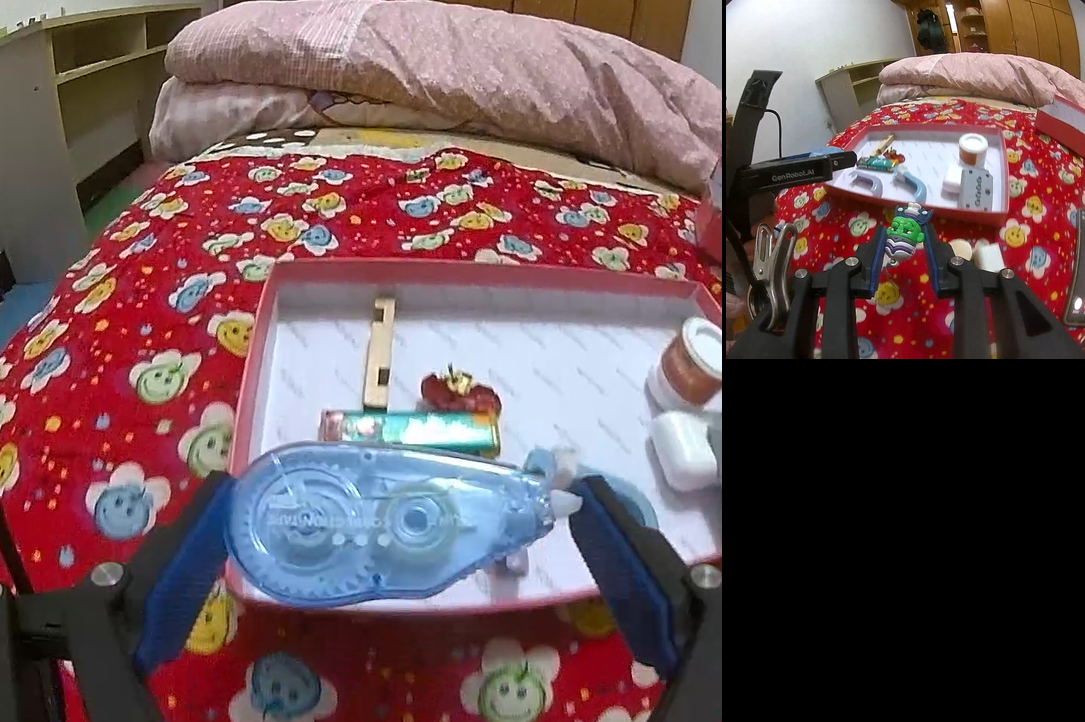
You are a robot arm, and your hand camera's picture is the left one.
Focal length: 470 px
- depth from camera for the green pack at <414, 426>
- It's 20 centimetres away.
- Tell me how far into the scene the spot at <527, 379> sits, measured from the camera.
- The depth is 24 centimetres.
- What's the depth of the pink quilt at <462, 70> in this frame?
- Maybe 59 centimetres.
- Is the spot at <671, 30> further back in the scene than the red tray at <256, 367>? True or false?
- true
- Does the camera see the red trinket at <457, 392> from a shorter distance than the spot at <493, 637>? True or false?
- false
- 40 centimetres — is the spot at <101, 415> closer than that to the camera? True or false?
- true
